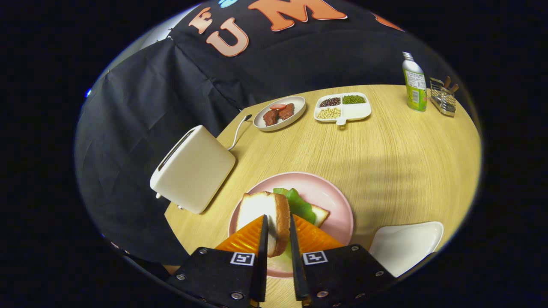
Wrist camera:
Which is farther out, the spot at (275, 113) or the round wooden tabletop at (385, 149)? The spot at (275, 113).
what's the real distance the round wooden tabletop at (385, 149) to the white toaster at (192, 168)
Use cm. 40.4 cm.
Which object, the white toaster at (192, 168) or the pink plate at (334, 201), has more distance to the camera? The white toaster.
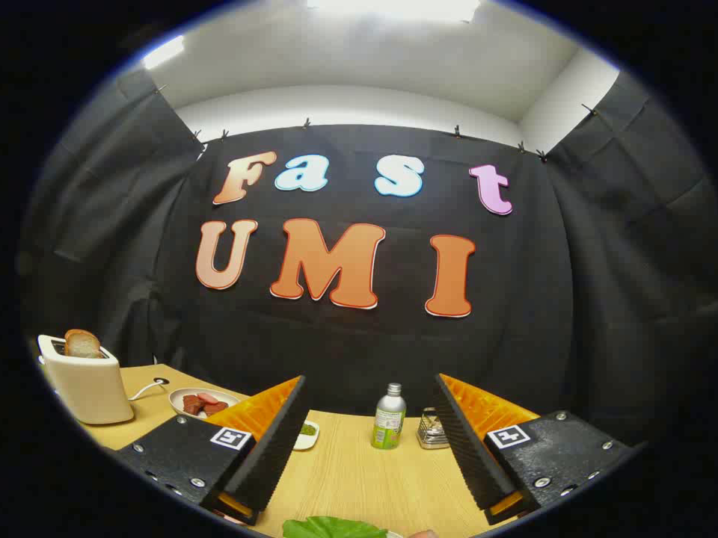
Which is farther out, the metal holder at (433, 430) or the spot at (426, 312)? The spot at (426, 312).
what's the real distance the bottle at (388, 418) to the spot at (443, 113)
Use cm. 202.6 cm.
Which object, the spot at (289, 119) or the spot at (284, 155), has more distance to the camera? The spot at (289, 119).
